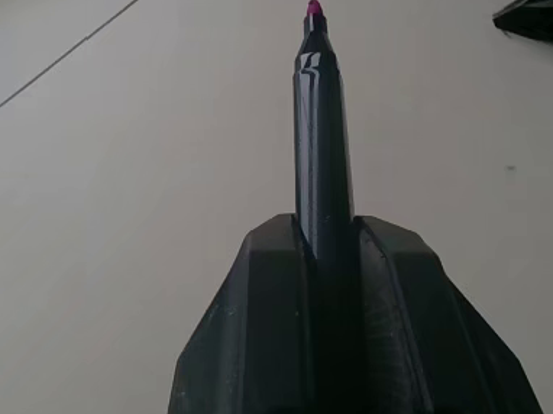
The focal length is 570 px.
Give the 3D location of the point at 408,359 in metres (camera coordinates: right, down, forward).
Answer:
(0.014, 0.017, 0.062)

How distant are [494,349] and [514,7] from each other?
0.219 meters

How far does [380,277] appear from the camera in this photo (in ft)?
0.244

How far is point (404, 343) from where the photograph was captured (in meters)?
0.064

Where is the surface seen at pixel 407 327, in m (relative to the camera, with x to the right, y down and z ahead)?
(0.015, 0.014, 0.065)

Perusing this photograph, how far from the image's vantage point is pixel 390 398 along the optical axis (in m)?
0.067

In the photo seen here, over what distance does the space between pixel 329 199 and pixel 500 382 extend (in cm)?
3.9

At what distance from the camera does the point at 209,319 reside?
0.073 metres

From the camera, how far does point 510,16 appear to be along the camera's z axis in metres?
0.244

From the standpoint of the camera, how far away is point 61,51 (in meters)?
0.252

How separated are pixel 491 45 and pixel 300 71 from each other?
0.167 meters

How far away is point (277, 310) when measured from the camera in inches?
2.63

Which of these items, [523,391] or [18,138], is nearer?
[523,391]

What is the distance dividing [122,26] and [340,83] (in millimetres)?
189

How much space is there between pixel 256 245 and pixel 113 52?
19.6 cm

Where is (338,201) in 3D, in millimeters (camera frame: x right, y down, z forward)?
(10, -1, 91)

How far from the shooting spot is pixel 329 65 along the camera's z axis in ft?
0.341

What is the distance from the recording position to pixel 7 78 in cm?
24.1
